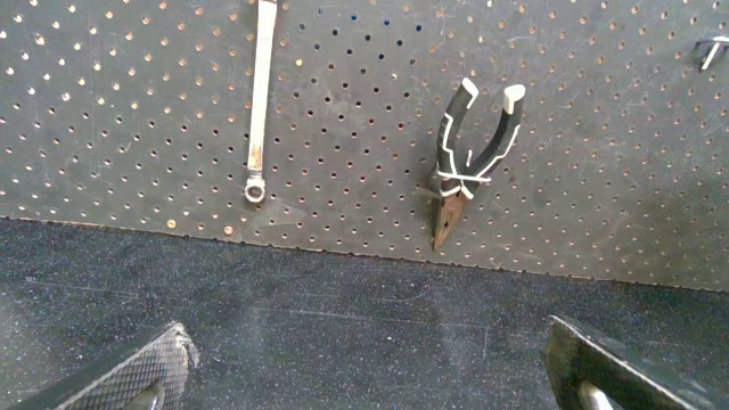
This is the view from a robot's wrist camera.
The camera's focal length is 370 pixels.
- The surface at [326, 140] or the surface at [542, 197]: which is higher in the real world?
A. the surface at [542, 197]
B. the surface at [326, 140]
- B. the surface at [326, 140]
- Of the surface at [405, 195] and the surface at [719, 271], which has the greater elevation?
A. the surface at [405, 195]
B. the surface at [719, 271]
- A. the surface at [405, 195]
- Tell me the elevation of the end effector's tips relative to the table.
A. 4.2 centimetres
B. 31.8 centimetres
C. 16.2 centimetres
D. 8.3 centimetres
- C. 16.2 centimetres
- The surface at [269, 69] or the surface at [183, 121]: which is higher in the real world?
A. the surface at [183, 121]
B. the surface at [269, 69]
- B. the surface at [269, 69]
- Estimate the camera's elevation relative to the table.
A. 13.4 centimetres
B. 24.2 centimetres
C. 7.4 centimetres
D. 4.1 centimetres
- B. 24.2 centimetres
